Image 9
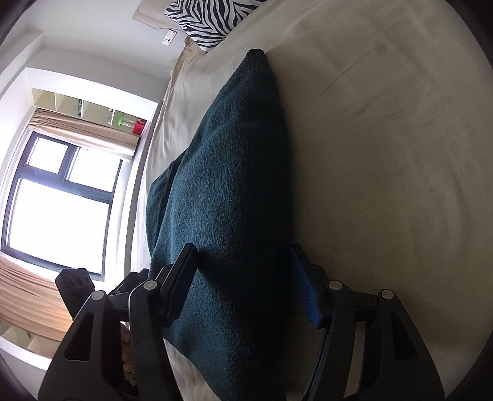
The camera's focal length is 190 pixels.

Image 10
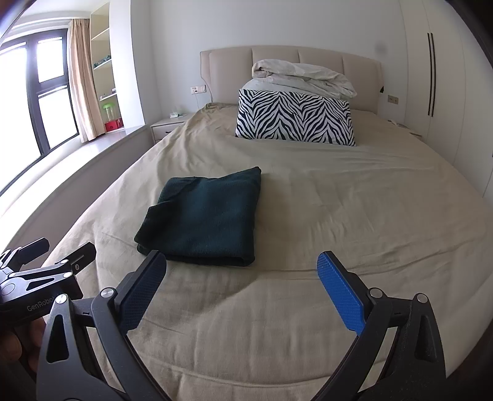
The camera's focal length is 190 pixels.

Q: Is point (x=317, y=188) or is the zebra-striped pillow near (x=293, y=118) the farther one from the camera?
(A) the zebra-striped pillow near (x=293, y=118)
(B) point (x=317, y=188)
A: (A) the zebra-striped pillow near (x=293, y=118)
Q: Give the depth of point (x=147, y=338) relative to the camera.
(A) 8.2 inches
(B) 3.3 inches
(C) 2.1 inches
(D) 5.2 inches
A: (A) 8.2 inches
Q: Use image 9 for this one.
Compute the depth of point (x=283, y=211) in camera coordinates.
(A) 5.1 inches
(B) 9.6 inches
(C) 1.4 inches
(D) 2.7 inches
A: (A) 5.1 inches
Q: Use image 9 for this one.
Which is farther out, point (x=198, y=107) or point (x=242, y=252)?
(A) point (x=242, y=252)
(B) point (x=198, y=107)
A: (B) point (x=198, y=107)
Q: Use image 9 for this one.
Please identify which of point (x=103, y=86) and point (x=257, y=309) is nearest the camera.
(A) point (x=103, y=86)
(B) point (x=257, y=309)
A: (B) point (x=257, y=309)
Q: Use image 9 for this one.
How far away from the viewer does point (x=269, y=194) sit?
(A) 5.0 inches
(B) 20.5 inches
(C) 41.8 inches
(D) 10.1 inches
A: (A) 5.0 inches
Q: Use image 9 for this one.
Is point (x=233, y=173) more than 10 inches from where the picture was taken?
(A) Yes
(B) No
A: (B) No
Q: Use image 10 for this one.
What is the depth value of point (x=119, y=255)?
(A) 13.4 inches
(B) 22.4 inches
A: (A) 13.4 inches
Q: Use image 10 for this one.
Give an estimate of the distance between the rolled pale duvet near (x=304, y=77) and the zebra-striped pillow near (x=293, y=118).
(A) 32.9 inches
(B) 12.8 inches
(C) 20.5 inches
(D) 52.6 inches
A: (B) 12.8 inches
